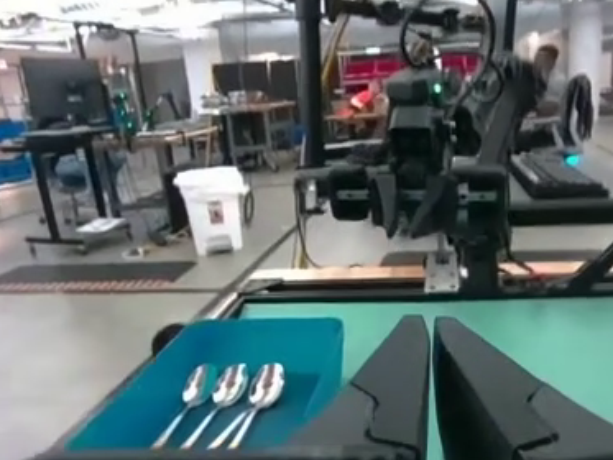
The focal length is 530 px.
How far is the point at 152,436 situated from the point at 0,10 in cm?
616.0

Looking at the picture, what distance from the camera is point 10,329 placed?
313.9cm

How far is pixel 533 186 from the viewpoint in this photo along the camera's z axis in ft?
3.609

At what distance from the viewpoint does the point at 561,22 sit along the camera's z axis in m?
4.871

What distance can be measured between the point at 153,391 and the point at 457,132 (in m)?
0.446

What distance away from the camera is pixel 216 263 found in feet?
12.760

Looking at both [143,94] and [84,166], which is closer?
[84,166]

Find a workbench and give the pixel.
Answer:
(73, 138)

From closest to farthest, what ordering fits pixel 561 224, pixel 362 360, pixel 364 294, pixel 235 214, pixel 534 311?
pixel 362 360, pixel 534 311, pixel 364 294, pixel 561 224, pixel 235 214

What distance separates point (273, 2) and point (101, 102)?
2.118 meters

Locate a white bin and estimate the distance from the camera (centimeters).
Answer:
[207, 206], 400.8 centimeters

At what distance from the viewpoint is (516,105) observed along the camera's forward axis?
76.6 centimetres

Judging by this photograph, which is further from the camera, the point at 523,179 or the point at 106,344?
the point at 106,344

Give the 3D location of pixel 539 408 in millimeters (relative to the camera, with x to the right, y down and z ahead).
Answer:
(29, 22, 63)

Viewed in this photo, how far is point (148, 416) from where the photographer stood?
1.756 feet

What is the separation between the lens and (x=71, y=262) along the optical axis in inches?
165.57

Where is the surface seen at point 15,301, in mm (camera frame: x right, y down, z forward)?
(-1787, 448, 3561)

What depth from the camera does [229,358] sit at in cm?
64.8

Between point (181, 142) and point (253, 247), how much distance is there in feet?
5.348
